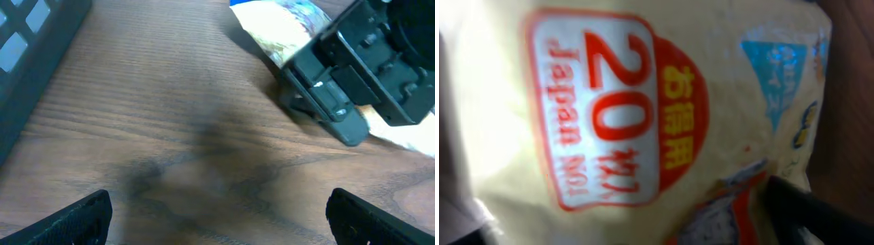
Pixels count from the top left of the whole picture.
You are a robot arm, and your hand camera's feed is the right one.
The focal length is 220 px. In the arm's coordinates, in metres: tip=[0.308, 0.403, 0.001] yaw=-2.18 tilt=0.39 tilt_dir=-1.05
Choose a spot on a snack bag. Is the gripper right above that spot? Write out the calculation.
Snack bag: at (628, 123)
Spot straight below the gripper: (654, 202)
Offset right in the picture ≈ -0.011 m
Offset up in the picture ≈ 0.036 m
Picture right, in the arm's axes = (cos(yaw), sin(yaw)) = (cos(-2.18), sin(-2.18)) = (-0.572, -0.820)
Picture up, in the arm's axes = (-sin(yaw), cos(yaw)) = (0.820, -0.572)
Move = offset right × picture right + offset up × picture up = -0.011 × (-0.572, -0.820) + 0.036 × (0.820, -0.572) = (0.036, -0.012) m
New position = tip + move = (0.308, 0.403) + (0.036, -0.012) = (0.344, 0.391) m
Length of the move = √(0.036² + (-0.012)²) = 0.038 m
Lined up (within 0.02 m)? 0.038 ≥ 0.02, so no
